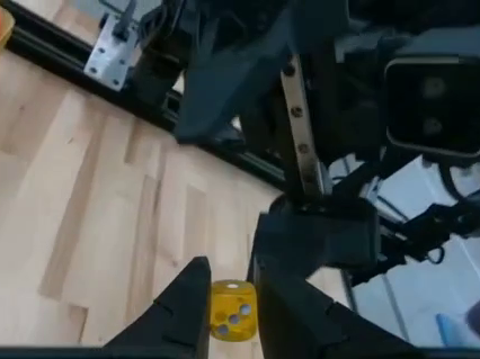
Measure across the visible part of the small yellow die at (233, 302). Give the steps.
Real span ≈ 1.7 cm
Edges: (233, 280), (233, 341)
Apparent span = 341 - 280 = 61 px
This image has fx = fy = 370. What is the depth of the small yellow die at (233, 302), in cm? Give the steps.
Depth = focal length · real span / apparent span = 370 · 1.7 / 61 = 10.3 cm
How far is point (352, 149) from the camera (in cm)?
17.9
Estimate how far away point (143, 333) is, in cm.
6.2
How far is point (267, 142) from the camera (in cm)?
20.0
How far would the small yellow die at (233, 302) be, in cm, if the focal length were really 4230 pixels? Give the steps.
Depth = focal length · real span / apparent span = 4230 · 1.7 / 61 = 117.9 cm
